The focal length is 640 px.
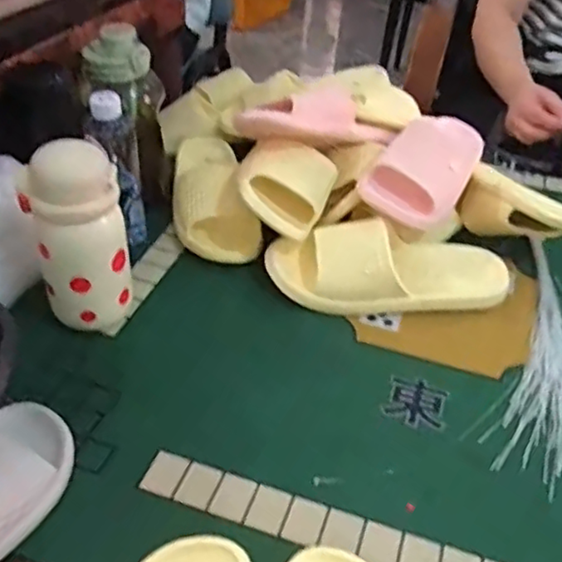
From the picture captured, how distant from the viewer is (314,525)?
50.2 centimetres

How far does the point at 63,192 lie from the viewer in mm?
572

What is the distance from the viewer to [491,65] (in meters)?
1.123

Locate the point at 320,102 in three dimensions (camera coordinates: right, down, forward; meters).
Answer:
(0.047, -0.216, 0.779)

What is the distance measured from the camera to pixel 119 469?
536 mm

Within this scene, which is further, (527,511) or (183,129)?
(183,129)

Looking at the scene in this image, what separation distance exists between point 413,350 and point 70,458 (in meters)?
0.359

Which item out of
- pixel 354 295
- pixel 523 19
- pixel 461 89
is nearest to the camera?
pixel 354 295

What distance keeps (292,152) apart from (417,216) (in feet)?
0.555

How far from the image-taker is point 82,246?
60.8 centimetres

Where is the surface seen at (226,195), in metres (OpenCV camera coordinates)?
(-0.067, -0.105, 0.786)

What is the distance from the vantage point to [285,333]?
0.666 meters

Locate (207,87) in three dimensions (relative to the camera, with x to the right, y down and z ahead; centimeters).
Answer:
(-12.9, -33.8, 112.4)

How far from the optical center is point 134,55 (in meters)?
0.765

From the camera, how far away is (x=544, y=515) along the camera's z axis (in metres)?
0.519

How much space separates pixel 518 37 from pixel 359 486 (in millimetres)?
953

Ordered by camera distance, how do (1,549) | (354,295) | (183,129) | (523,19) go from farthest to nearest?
(523,19)
(183,129)
(354,295)
(1,549)

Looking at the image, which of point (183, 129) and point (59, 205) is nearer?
point (59, 205)

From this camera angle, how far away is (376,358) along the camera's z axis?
2.166 feet

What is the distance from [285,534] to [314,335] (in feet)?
0.743

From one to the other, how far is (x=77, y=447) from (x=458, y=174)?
51.8 cm

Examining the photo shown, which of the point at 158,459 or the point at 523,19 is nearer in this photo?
the point at 158,459

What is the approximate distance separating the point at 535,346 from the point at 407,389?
15.8cm
